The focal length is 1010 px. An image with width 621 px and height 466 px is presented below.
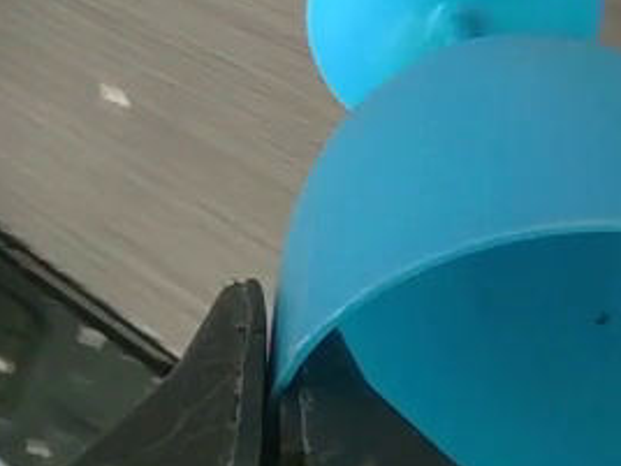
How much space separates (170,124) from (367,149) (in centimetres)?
39.4

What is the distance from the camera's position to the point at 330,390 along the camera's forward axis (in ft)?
0.332

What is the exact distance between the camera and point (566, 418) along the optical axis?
6.05 inches

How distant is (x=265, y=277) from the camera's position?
0.482 meters

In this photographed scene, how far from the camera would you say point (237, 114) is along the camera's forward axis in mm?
489

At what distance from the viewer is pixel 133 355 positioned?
0.522 metres

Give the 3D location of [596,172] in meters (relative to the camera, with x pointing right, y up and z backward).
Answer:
(0.030, 0.006, -0.107)

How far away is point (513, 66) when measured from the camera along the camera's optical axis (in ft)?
0.440

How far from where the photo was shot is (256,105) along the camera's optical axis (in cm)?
48.3

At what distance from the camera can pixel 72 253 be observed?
545 mm

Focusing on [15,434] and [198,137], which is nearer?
[198,137]

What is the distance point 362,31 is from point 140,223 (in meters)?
0.292

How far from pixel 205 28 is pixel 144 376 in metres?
0.180

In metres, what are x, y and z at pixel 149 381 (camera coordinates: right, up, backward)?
(-0.083, -0.076, -0.518)

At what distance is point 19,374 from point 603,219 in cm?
50.3

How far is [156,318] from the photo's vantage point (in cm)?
51.7

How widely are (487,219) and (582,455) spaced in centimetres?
6.5

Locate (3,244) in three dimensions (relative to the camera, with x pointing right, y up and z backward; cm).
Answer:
(-17.5, -0.6, -56.8)

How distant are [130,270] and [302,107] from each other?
131mm
